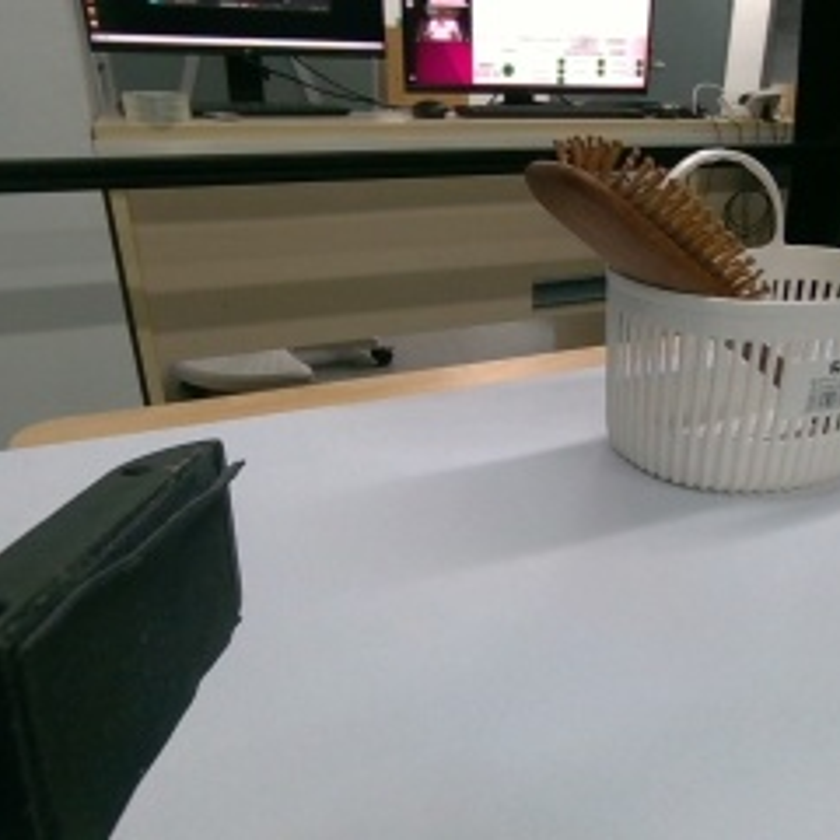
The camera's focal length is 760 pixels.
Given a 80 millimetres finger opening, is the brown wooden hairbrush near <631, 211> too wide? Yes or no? no
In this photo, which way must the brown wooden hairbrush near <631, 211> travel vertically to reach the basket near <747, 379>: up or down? down
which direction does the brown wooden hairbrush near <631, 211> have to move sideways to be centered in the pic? left
